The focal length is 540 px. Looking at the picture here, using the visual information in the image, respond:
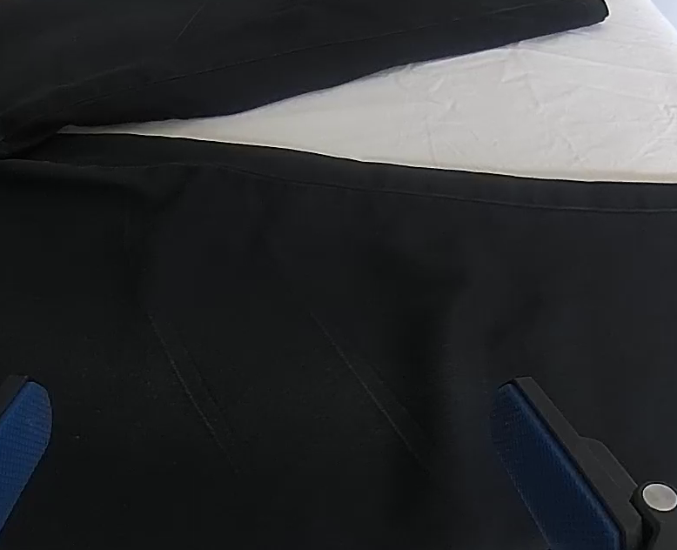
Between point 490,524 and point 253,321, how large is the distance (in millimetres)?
139

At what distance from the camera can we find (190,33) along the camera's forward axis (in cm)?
36.1

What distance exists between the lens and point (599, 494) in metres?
0.078

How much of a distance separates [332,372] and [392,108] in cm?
18.2

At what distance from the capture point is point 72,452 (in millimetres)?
200

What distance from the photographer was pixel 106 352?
8.95 inches

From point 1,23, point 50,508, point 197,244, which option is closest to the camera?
point 50,508

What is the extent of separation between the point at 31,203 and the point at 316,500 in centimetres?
21.9

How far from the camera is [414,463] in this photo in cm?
21.2

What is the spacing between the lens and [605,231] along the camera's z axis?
27.8 centimetres

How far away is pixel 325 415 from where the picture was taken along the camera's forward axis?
222mm

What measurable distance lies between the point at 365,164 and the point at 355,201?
2.8 cm

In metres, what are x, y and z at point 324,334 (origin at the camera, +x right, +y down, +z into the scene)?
(-0.006, 0.027, 0.243)

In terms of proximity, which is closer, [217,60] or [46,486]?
[46,486]

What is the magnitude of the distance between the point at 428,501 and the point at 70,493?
148mm

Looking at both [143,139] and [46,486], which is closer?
[46,486]

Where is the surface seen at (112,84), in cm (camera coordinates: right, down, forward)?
(-14.9, -12.7, 32.0)

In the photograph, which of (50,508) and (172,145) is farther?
(172,145)

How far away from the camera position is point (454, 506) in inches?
8.00

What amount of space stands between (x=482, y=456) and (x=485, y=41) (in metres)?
0.303

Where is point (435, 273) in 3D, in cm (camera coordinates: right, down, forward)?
(4.8, 0.0, 26.2)

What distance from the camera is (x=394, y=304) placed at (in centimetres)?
25.2

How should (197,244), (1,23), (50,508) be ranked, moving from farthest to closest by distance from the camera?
(1,23) > (197,244) > (50,508)
